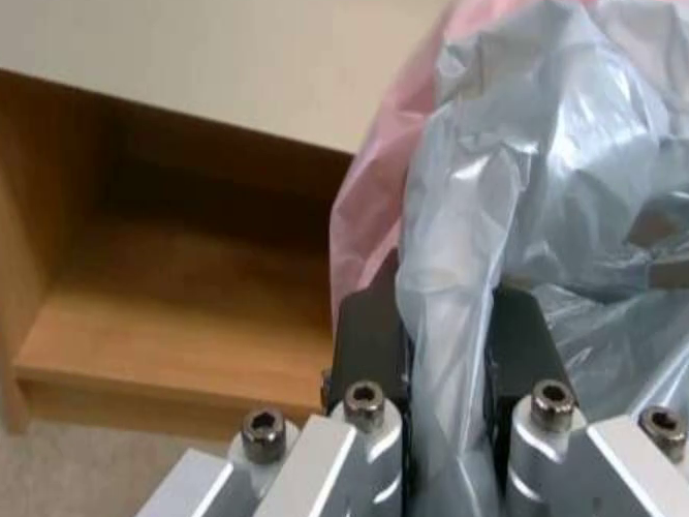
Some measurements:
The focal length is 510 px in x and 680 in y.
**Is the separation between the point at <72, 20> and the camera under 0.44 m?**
Yes.

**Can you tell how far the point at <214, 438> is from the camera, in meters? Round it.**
0.52

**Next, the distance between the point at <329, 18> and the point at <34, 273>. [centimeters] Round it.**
33

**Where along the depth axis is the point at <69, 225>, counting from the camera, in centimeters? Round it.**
54

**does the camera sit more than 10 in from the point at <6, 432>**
Yes.

